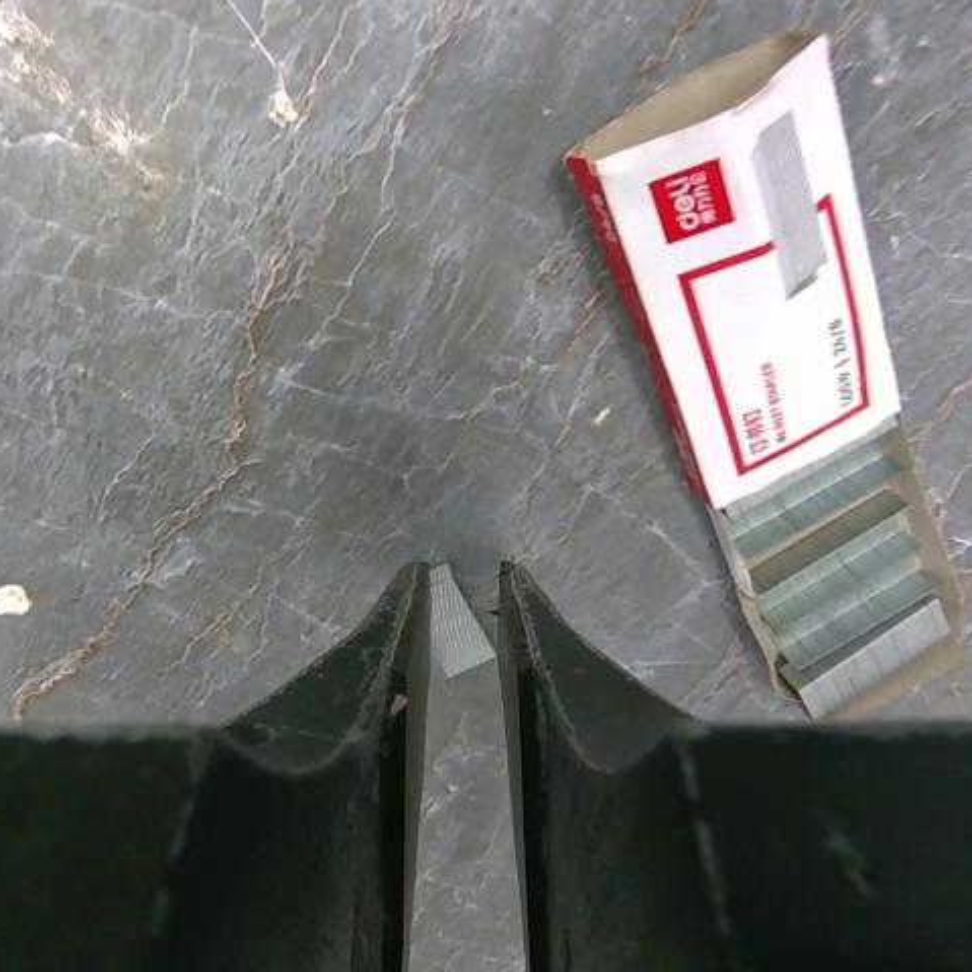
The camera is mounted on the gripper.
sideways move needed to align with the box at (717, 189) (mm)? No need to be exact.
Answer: right 37 mm
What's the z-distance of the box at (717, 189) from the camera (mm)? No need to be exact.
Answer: 110 mm
